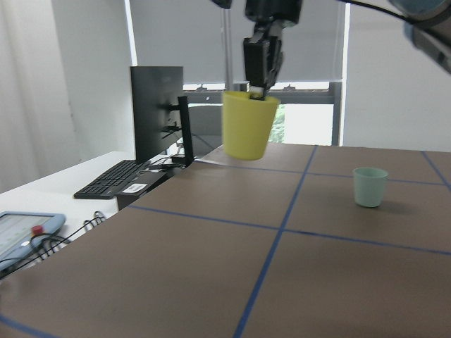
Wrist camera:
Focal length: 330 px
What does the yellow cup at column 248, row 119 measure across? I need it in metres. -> 0.066 metres
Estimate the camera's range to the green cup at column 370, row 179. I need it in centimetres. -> 76.8 centimetres
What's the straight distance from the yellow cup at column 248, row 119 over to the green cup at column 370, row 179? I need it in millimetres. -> 465 millimetres
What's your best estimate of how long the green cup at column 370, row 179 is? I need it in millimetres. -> 103 millimetres
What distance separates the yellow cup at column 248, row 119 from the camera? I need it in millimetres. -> 433 millimetres
